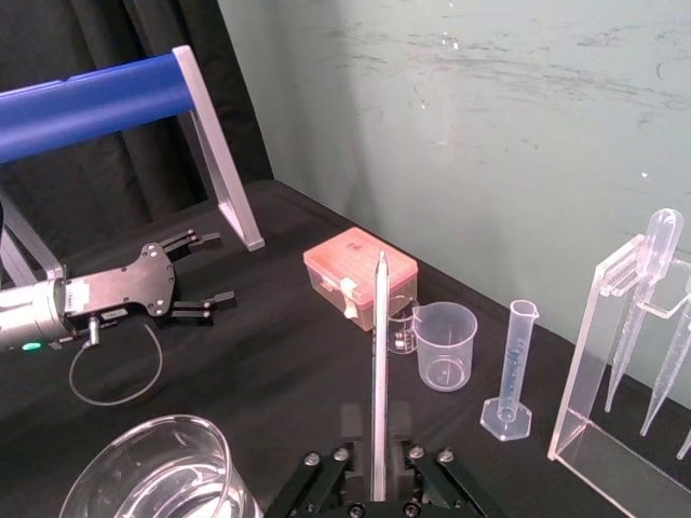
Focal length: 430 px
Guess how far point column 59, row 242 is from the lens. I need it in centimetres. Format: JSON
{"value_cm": 116.6}

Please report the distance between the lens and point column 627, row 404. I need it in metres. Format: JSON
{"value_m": 0.356}

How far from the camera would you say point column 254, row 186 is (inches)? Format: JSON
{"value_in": 32.8}

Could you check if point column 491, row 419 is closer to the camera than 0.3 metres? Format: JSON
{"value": false}

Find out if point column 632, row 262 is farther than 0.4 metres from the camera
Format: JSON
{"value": false}

